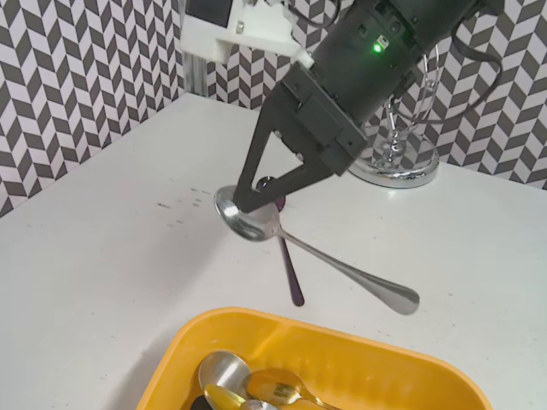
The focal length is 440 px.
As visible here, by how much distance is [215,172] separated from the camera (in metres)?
0.649

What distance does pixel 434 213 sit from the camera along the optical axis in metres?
0.605

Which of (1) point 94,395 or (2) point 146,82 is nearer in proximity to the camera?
(1) point 94,395

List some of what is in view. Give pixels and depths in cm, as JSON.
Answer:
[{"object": "purple spoon", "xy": [291, 273], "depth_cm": 48.6}]

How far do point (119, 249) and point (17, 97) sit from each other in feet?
0.751

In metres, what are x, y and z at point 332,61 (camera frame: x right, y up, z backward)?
(0.036, 0.082, -0.301)

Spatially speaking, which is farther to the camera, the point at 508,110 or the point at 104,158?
the point at 508,110

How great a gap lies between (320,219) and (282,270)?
10.5 centimetres

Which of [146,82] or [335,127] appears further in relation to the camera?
[146,82]

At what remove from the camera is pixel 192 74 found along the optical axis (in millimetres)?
893

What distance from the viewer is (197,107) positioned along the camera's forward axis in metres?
0.802

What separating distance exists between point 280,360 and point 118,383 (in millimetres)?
144

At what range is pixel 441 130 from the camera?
77.0 centimetres

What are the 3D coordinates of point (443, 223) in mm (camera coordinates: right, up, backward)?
(213, -27, -590)

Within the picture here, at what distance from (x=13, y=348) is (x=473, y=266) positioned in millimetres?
499

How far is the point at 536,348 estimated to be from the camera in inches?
17.46

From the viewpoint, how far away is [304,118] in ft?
0.997

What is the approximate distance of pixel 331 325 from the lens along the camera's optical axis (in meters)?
0.437
